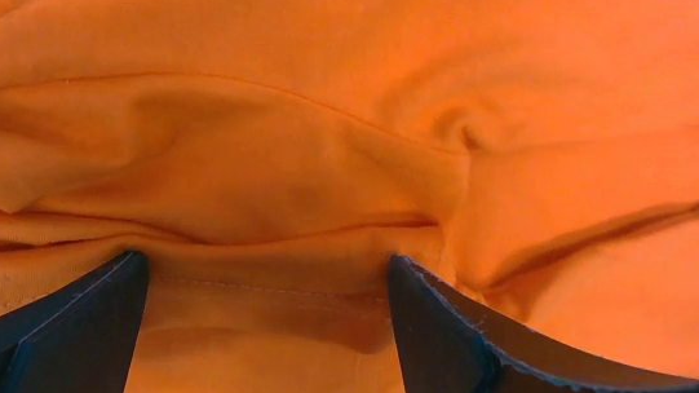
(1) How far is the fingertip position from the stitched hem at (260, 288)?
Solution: 1.0 centimeters
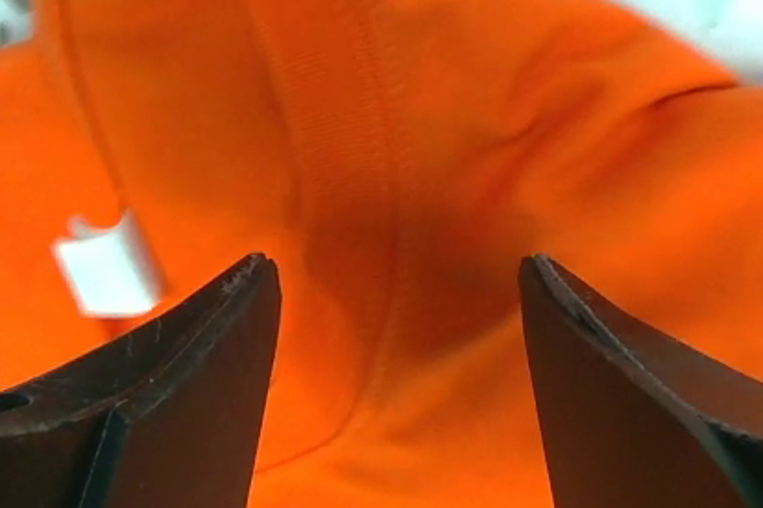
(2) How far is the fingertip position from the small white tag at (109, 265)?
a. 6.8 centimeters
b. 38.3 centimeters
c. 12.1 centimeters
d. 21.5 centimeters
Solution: a.
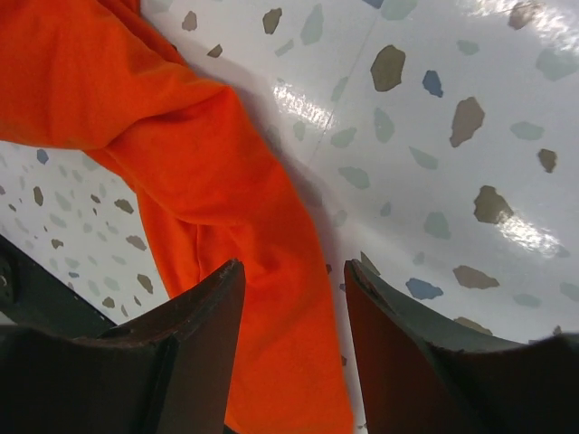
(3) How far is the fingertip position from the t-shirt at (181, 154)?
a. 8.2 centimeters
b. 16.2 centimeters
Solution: a.
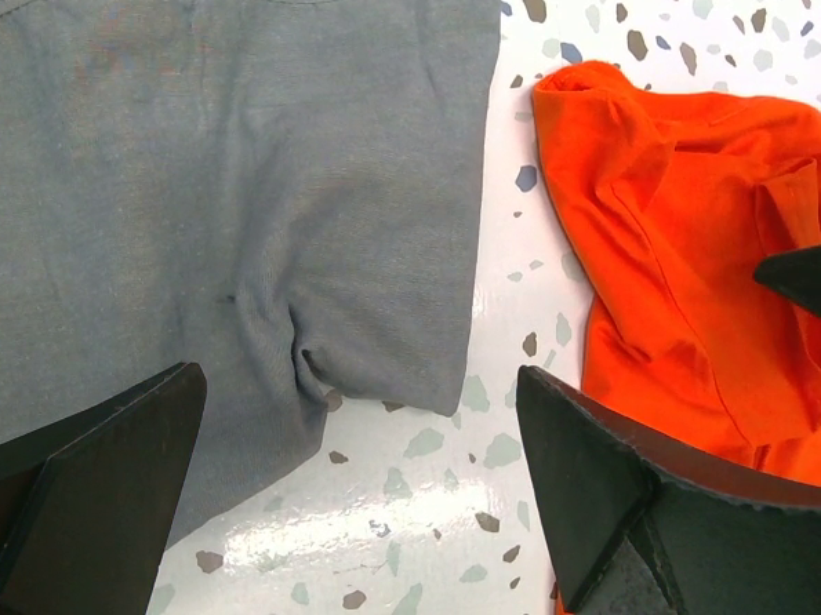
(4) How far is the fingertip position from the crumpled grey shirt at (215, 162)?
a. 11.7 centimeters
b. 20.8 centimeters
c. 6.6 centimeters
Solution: a.
